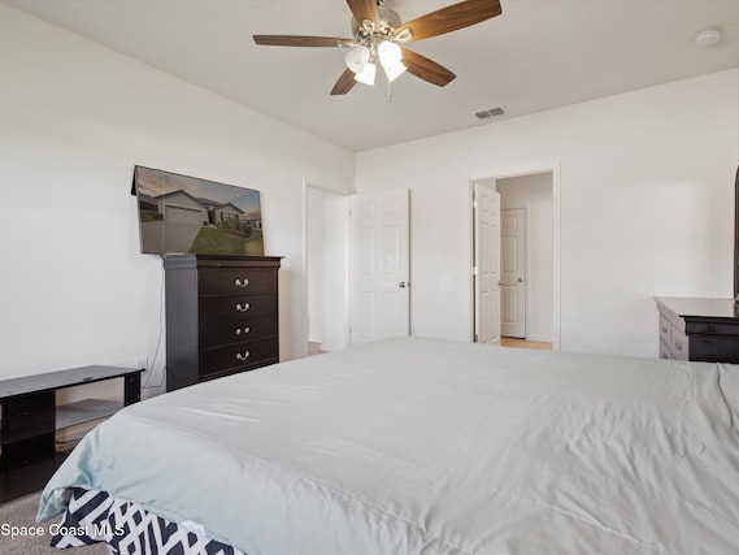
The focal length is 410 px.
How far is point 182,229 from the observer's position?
129 inches

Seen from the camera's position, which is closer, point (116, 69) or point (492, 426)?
point (492, 426)

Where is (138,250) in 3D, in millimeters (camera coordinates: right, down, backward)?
(-1734, -204, -3024)

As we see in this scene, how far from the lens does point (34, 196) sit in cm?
250

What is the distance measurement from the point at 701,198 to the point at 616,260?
775mm

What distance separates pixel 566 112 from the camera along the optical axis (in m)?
3.92

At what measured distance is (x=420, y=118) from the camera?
419 centimetres

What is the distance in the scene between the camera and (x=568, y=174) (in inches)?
154

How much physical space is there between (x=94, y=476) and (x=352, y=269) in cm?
418

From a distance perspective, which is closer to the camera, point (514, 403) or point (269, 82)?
point (514, 403)

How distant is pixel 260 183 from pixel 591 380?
11.2 ft

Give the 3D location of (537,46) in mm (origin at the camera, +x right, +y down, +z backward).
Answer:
(1166, -1609, -2850)

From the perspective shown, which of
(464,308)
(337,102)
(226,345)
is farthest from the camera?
(464,308)

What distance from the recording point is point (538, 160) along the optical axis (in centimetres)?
408

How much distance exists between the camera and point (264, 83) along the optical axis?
3415 mm

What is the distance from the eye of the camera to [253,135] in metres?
4.00

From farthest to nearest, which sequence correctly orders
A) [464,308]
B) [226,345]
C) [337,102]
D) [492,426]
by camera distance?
[464,308] → [337,102] → [226,345] → [492,426]

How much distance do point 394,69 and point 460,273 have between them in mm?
2687

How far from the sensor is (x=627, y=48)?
2.91 meters

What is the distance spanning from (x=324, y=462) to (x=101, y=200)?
110 inches

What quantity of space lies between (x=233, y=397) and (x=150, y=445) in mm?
330

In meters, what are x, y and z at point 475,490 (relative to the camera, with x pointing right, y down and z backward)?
(0.21, 0.41, -0.79)

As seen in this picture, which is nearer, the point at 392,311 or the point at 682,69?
the point at 682,69
